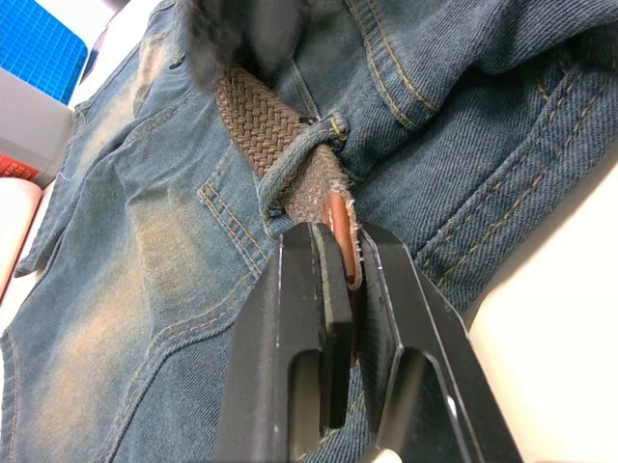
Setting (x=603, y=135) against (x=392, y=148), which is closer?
(x=603, y=135)

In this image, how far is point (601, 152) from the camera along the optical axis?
0.094 meters

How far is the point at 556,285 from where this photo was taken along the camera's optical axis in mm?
91

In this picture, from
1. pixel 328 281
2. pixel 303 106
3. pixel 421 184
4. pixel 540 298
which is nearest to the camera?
pixel 328 281

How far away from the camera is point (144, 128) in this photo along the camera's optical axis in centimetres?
27.8

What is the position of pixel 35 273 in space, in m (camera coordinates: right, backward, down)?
(-0.265, -0.368, 0.042)

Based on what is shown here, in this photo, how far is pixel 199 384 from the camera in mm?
148

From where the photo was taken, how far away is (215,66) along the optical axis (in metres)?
0.162

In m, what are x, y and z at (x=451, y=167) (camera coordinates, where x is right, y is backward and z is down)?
(0.042, -0.111, -0.019)

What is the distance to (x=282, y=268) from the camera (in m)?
0.070

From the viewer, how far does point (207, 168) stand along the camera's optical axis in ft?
0.716

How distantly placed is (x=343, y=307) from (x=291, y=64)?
142 millimetres

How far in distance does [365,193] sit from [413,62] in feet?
0.142

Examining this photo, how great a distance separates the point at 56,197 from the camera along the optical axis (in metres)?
0.420

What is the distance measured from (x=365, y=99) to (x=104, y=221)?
0.223 metres

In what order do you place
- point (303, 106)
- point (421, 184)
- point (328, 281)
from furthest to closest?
1. point (303, 106)
2. point (421, 184)
3. point (328, 281)

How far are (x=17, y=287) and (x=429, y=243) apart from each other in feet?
1.470

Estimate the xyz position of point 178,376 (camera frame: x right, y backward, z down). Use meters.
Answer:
(-0.053, -0.158, 0.061)

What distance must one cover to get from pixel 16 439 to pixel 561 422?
30.5 cm

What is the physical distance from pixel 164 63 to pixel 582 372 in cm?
38.4

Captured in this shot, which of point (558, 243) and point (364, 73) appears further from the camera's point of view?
point (364, 73)

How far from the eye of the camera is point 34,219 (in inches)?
18.47

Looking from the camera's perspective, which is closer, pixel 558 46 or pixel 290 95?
pixel 558 46
